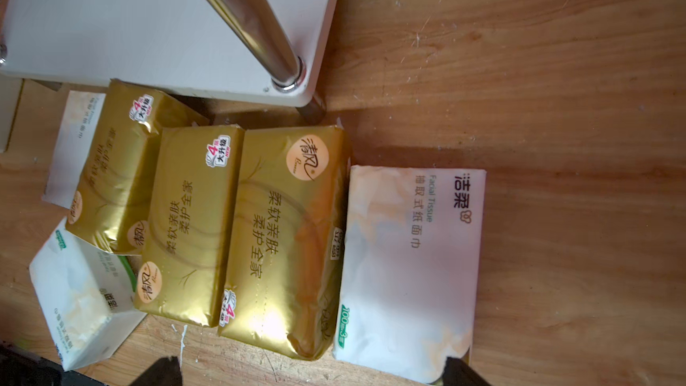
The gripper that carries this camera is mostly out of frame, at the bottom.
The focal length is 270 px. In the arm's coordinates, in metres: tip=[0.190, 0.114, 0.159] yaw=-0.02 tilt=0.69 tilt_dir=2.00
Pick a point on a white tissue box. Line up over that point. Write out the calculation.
White tissue box: at (416, 210)
Where the gripper would land: (361, 322)
Error right in the picture ≈ 0.038 m
Error up in the picture ≈ 0.071 m
Picture right, in the arm's axes = (cos(yaw), sin(yaw)) = (cos(-0.02), sin(-0.02)) = (1.000, -0.020)
Picture up, in the arm's axes = (-sin(yaw), cos(yaw)) = (0.020, 1.000)
Move = error right × picture right + error up × picture up = 0.038 × (1.000, -0.020) + 0.071 × (0.020, 1.000) = (0.039, 0.070) m
Goal = tip + move = (0.190, 0.114) + (0.039, 0.070) = (0.229, 0.184) m
Distance to move = √(0.039² + 0.070²) = 0.080 m
Already lined up (within 0.02 m)? 0.080 ≥ 0.02, so no
